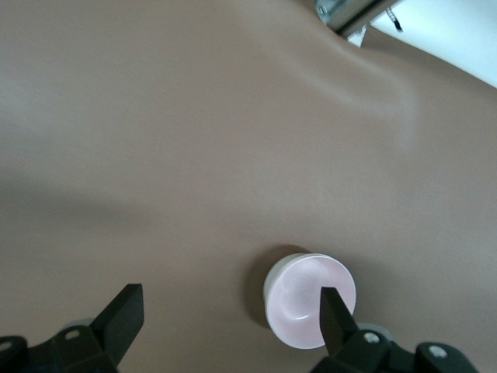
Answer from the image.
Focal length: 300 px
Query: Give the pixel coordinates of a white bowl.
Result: (268, 291)
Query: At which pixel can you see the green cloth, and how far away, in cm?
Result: This image doesn't seem to have a green cloth in it.
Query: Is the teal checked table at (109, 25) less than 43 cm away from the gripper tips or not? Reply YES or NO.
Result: No teal checked table in view, so I can't say.
